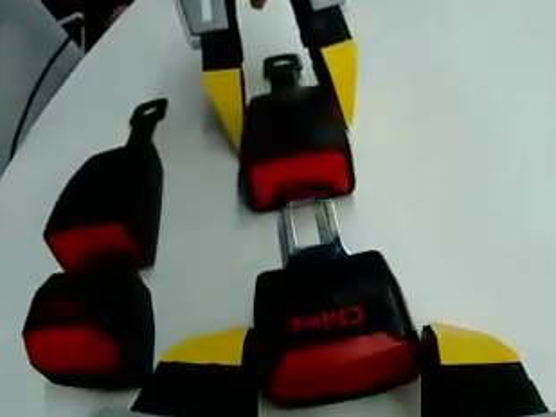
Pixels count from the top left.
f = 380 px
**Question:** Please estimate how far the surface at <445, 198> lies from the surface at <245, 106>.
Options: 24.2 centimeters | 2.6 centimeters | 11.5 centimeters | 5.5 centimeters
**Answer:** 11.5 centimeters

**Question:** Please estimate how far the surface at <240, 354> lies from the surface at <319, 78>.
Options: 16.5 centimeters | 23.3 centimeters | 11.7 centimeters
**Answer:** 16.5 centimeters

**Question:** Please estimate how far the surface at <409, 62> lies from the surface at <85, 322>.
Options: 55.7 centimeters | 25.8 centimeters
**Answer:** 25.8 centimeters

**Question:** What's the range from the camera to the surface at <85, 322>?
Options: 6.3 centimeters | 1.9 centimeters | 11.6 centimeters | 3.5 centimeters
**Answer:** 11.6 centimeters

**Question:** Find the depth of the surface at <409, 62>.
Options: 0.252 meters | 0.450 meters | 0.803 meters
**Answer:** 0.252 meters

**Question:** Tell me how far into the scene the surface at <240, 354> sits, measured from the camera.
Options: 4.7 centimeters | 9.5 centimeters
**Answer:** 9.5 centimeters

